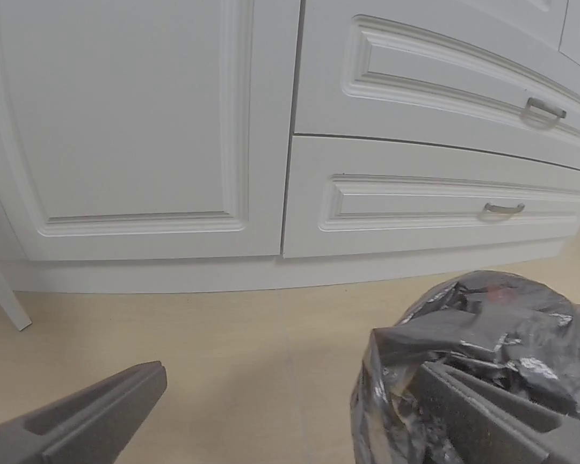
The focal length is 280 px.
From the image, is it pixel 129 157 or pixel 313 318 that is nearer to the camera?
pixel 129 157

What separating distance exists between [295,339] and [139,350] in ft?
0.735

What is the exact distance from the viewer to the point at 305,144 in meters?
0.312

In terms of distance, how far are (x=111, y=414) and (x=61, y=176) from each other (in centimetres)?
33.9

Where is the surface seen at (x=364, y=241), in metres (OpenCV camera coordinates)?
(0.114, 0.015, 0.417)

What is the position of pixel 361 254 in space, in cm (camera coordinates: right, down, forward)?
(11.6, 3.6, 44.3)

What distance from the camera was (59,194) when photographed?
29.0 centimetres

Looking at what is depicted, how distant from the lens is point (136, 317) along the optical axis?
387mm

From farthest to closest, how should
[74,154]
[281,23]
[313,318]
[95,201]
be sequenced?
[313,318] > [95,201] > [74,154] > [281,23]

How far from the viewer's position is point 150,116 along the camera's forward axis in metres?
0.264

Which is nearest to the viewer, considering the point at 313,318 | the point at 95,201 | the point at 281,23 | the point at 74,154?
the point at 281,23

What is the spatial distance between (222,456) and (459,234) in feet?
1.603

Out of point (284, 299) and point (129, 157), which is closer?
point (129, 157)

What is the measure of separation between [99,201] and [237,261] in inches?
8.22

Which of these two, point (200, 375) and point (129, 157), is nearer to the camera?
point (129, 157)

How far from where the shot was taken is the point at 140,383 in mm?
77

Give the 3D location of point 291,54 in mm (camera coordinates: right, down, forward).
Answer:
(1, -179, 251)

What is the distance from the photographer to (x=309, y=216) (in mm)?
374

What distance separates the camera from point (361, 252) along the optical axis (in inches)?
16.96

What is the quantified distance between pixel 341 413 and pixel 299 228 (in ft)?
0.810

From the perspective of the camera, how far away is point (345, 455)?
260 mm

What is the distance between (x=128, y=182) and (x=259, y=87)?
0.188 m

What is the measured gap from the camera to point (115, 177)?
0.295 metres
